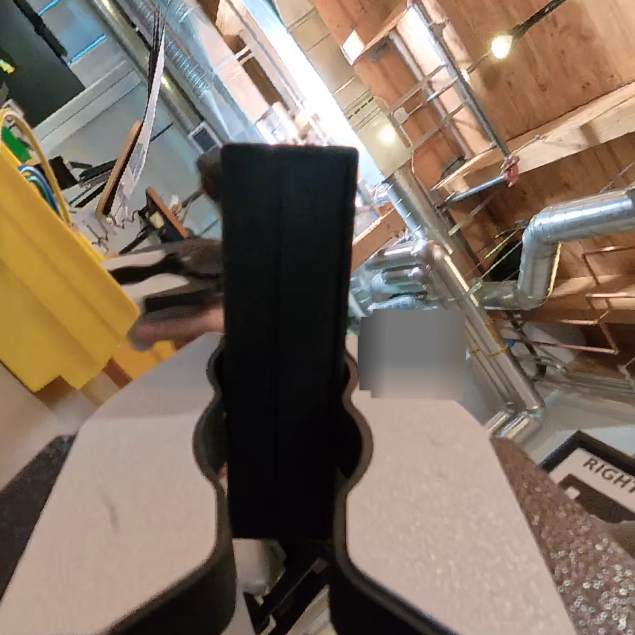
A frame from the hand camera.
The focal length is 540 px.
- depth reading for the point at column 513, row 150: 3.7 meters.
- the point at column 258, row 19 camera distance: 3.9 meters.
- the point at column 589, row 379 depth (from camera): 4.2 meters.
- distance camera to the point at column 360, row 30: 4.0 meters.
